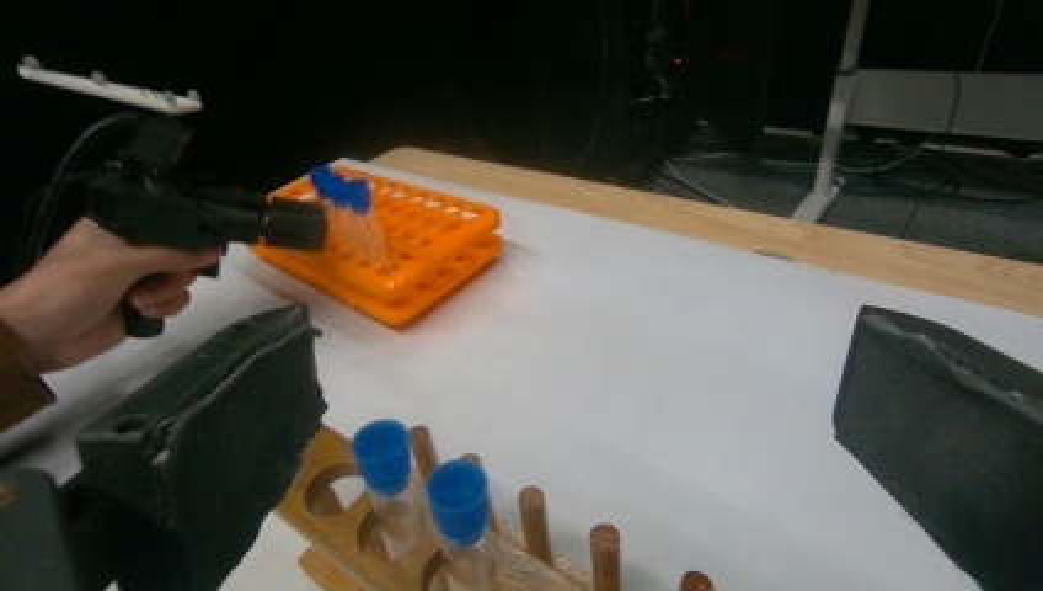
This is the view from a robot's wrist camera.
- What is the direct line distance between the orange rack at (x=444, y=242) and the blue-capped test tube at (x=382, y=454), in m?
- It's about 0.26 m.
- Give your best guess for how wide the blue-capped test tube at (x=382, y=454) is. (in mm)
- I'd put it at 13 mm.
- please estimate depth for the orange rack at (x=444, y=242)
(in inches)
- Maybe 16 in.
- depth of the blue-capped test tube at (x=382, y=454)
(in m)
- That's 0.15 m.
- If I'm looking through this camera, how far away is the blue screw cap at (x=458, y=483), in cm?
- The depth is 14 cm.
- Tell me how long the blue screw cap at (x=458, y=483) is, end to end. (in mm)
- Around 21 mm, longest side.
